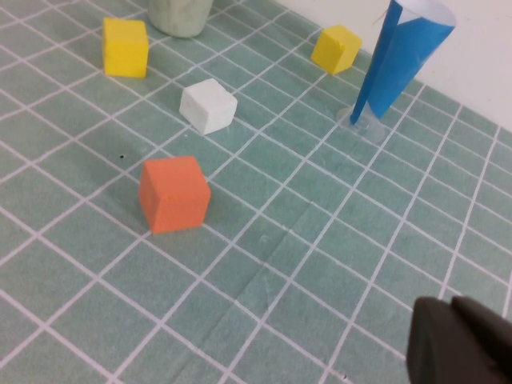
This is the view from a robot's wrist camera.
<question>To bring the white cube at (x=209, y=107) to the yellow cube at (x=125, y=38), is the motion to the right or to the left in the image?</question>
<answer>Left</answer>
<question>width of the yellow cube at (x=125, y=38) less than 0.016 metres? Answer yes or no.</question>
<answer>No</answer>
<question>With the gripper fingers opening to 0.02 metres, is the orange cube at (x=174, y=192) narrow enough to fit between them? Answer yes or no.</question>
<answer>No</answer>
<question>Robot gripper fingers open to 0.08 metres: is the white cube at (x=209, y=107) narrow enough to fit between them? Answer yes or no.</question>
<answer>Yes</answer>
<question>Keeping the camera still, which direction would the orange cube at (x=174, y=192) have to move to be centred left-to-right in the image? Answer left or right.</question>
<answer>Right</answer>
